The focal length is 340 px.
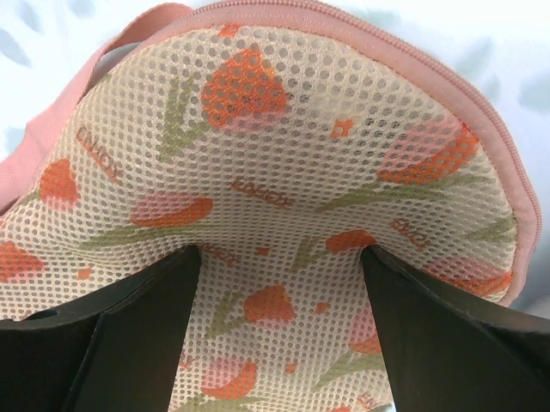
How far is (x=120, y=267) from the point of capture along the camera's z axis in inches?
5.21

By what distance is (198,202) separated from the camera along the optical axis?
116 mm

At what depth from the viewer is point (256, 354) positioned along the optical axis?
5.56 inches

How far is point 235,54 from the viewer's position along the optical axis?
0.301 ft

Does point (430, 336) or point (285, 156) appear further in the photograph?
point (285, 156)

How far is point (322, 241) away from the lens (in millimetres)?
128

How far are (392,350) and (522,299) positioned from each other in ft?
0.302

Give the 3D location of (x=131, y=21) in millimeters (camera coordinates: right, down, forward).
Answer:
(-55, -69, 122)

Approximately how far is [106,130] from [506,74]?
0.137 m

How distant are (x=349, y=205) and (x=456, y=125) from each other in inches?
1.61

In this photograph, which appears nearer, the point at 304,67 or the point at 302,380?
the point at 304,67

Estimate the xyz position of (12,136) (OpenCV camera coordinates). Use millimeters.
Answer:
(-119, -33, 148)

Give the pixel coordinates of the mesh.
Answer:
(284, 129)

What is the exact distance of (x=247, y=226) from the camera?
0.408 feet

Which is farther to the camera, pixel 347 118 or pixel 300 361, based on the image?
pixel 300 361

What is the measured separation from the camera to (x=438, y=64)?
0.322 ft

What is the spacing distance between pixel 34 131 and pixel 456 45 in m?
0.169

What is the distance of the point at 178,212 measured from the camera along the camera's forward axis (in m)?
0.119
